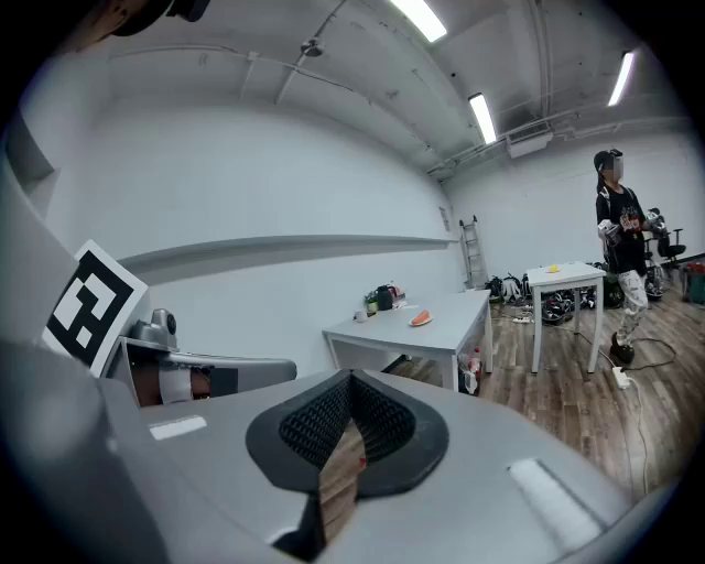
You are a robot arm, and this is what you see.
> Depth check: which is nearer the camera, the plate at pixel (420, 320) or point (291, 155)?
plate at pixel (420, 320)
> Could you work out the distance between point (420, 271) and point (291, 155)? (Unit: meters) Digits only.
2.10
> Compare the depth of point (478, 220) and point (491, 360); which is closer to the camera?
point (491, 360)
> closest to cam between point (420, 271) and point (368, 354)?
point (368, 354)
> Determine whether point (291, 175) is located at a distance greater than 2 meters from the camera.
No
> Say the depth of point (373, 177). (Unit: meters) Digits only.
1.83
